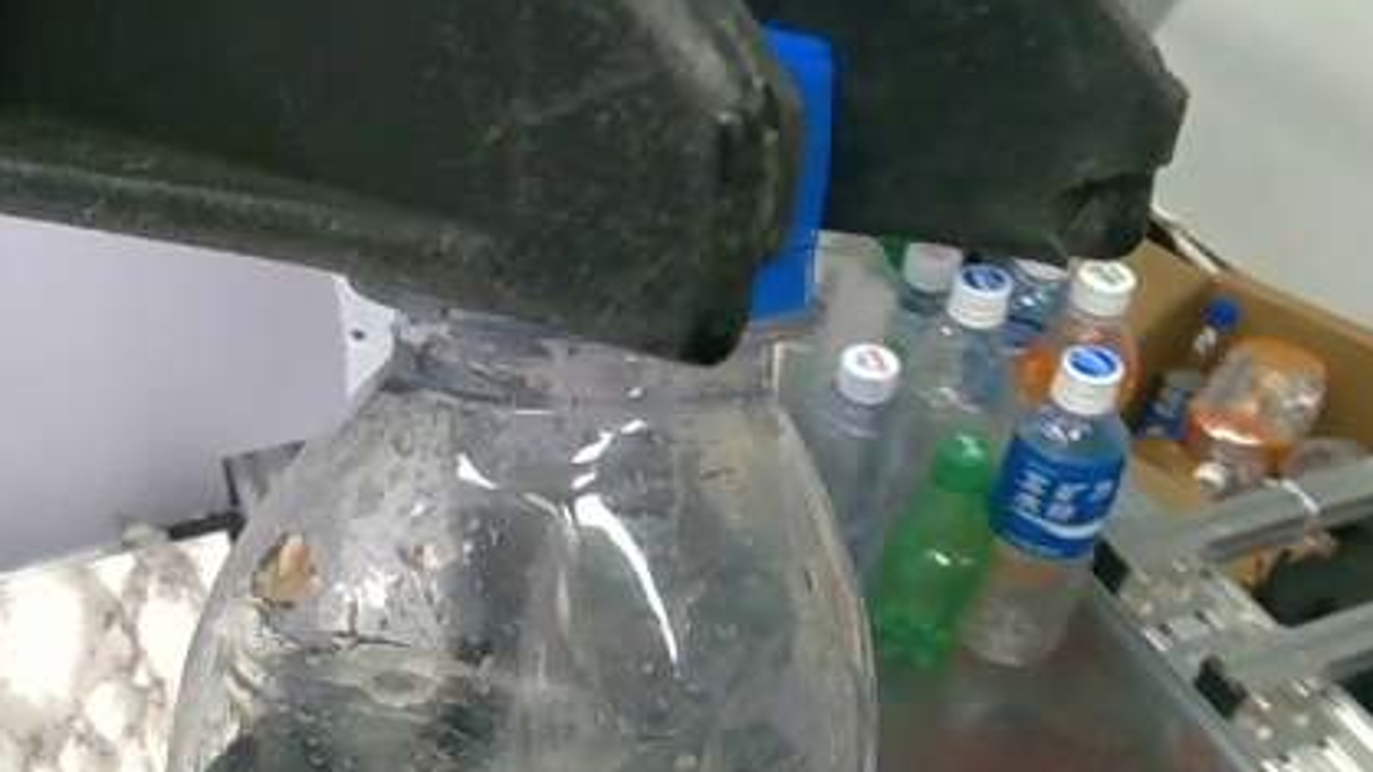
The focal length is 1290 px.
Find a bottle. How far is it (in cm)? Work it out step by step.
Position in the image: (1062, 477)
Opposite edges: (995, 486), (1104, 522)
Apparent size = √((1104 − 995)² + (522 − 486)²) = 115 px
Real size ≈ 6.2 cm
Depth = focal length × real size / apparent size = 1290 × 6.2 / 115 = 69.5 cm
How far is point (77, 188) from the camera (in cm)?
7.8
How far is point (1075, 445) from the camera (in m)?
0.668
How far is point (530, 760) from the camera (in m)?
0.080
